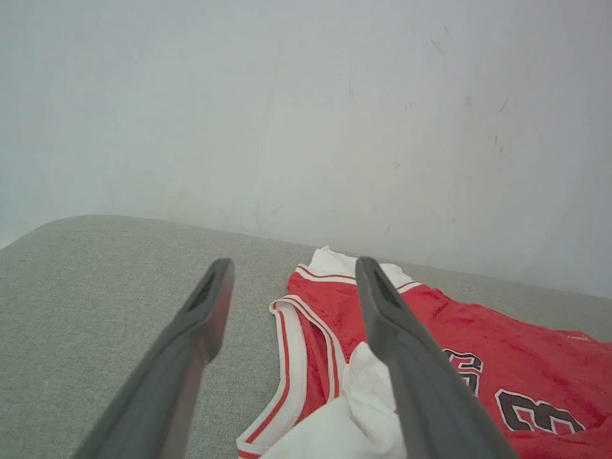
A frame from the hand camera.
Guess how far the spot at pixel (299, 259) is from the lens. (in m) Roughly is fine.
around 0.43 m

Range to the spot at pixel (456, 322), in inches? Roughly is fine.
around 14 in

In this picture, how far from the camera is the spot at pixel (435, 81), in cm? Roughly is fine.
around 51 cm

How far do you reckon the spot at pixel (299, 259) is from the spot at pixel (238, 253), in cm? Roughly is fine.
around 8 cm

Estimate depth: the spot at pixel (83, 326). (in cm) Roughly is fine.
around 26 cm

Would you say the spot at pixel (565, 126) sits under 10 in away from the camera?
no

